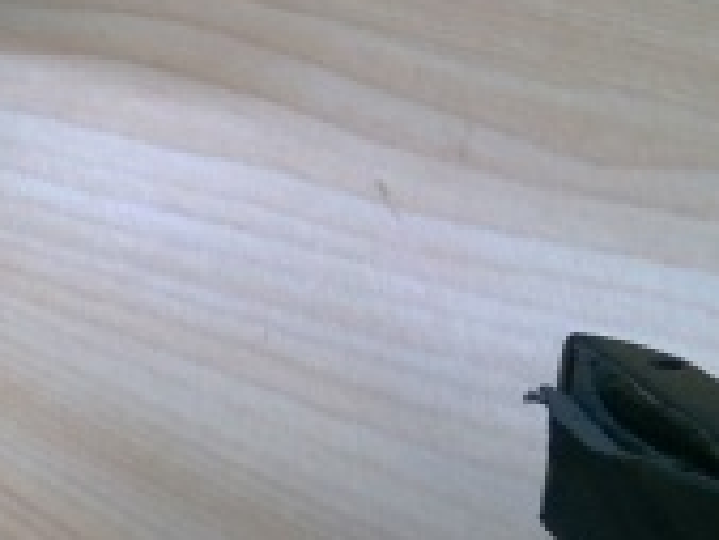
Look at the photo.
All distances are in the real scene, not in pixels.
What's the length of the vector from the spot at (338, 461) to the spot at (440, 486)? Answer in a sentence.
From the spot at (338, 461) to the spot at (440, 486) it is 0.018 m.

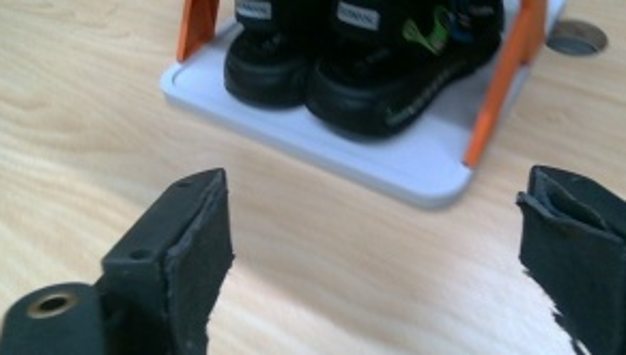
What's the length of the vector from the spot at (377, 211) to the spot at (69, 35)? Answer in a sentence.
From the spot at (377, 211) to the spot at (69, 35) it is 0.343 m.

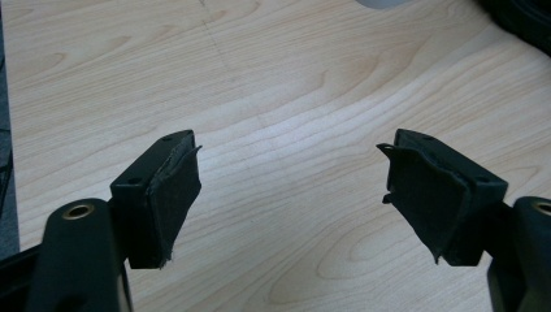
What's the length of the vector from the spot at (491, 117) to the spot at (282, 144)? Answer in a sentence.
From the spot at (491, 117) to the spot at (282, 144) it is 0.161 m.

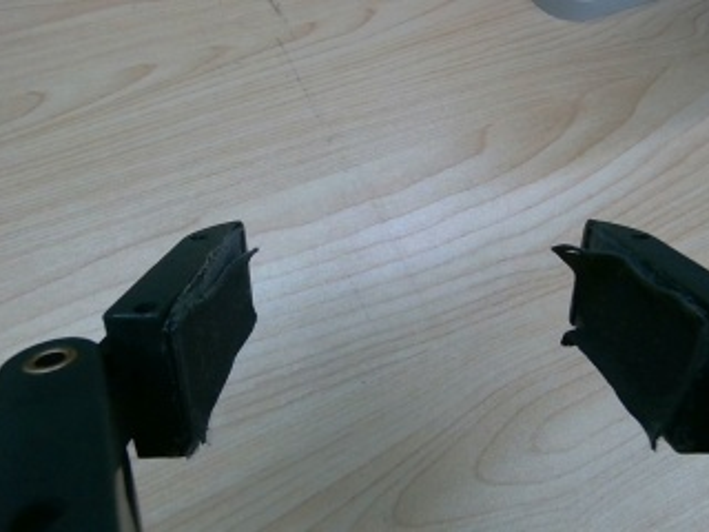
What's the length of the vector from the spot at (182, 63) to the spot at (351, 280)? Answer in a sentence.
From the spot at (182, 63) to the spot at (351, 280) it is 0.142 m.

